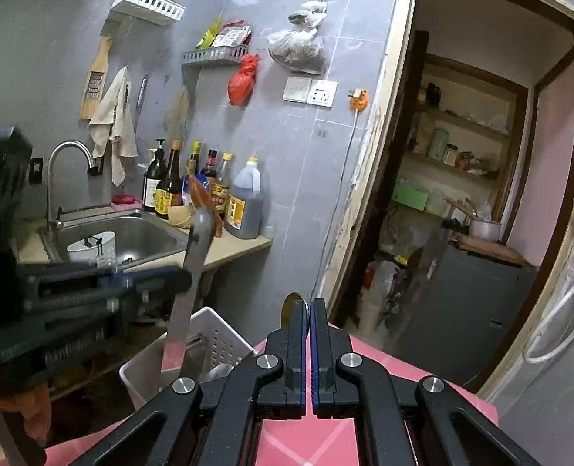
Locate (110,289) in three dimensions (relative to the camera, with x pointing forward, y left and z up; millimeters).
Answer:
(109, 87, -27)

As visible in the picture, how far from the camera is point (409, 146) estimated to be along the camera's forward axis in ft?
5.66

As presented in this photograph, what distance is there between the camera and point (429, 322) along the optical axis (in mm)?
1019

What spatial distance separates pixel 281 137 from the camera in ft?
2.70

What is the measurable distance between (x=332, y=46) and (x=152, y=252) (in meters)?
0.87

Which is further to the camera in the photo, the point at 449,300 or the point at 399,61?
the point at 449,300

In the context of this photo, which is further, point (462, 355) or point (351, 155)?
point (462, 355)

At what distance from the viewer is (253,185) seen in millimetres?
817

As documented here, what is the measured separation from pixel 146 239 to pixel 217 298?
0.41m

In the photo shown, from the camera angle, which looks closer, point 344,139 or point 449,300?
point 344,139

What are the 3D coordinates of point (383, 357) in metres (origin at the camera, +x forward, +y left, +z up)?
(0.429, -0.174, -0.228)

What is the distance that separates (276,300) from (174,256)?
0.43 m

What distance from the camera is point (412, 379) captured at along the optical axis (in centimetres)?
37.3

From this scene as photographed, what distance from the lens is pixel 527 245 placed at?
99.2cm

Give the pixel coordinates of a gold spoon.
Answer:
[288, 303]

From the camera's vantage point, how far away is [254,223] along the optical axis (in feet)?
2.79

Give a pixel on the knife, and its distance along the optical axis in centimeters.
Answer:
(181, 316), 16.9 centimeters

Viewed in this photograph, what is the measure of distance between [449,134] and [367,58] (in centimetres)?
138.8

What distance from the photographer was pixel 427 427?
49 mm
